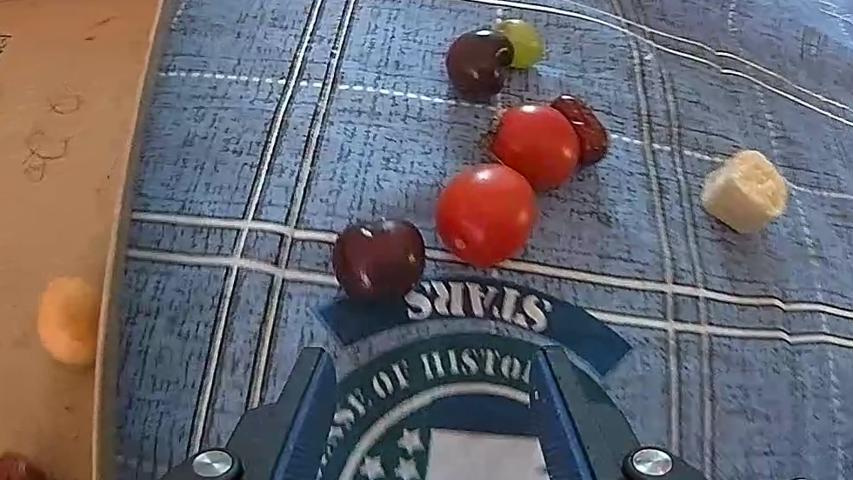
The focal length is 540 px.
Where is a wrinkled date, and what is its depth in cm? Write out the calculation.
Location: (583, 126)
Edge pixels: (567, 95), (599, 160)
Size in the image = √((599 - 567)² + (160 - 95)²) = 72 px
True size ≈ 2.9 cm
Distance = focal length × true size / size in the image = 540 × 2.9 / 72 = 21.8 cm
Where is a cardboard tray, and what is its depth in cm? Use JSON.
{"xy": [136, 103], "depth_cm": 15.7}
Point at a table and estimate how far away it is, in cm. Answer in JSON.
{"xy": [762, 373], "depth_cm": 18.0}
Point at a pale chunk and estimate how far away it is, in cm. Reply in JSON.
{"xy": [744, 190], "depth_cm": 19.3}
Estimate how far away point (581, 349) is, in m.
0.18
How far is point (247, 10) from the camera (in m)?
0.23
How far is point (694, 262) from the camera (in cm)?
20.0
